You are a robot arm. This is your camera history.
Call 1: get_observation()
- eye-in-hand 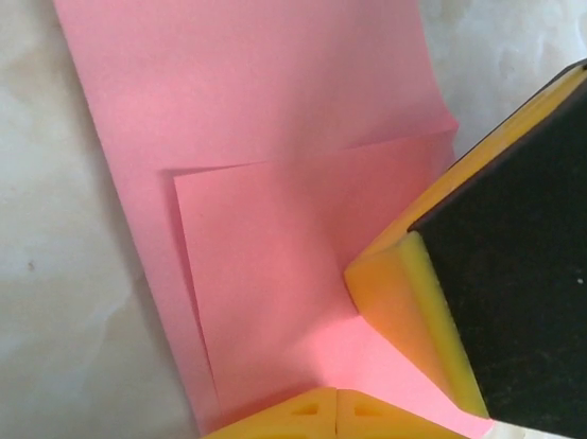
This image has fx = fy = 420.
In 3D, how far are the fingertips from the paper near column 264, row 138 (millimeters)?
That's about 62 mm.

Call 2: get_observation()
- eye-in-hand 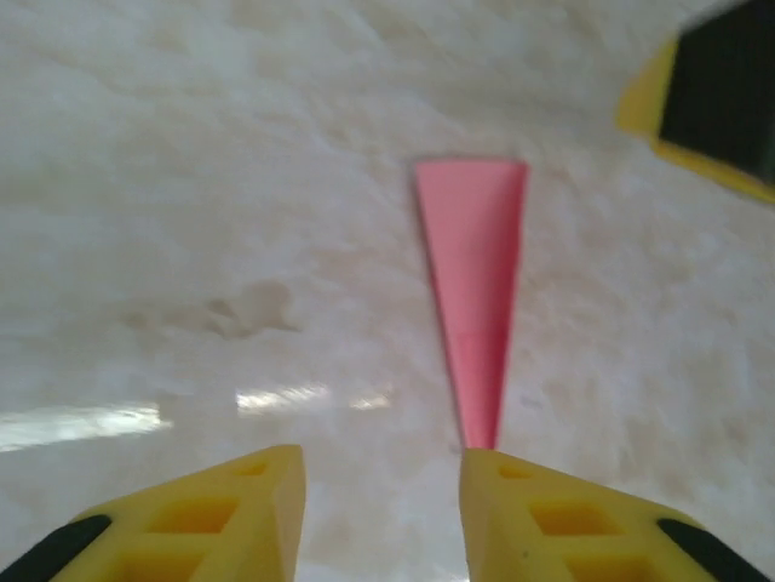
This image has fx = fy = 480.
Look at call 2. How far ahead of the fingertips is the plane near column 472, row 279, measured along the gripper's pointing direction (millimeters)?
181 mm or so.

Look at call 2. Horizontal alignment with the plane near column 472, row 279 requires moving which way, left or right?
Hmm, right.

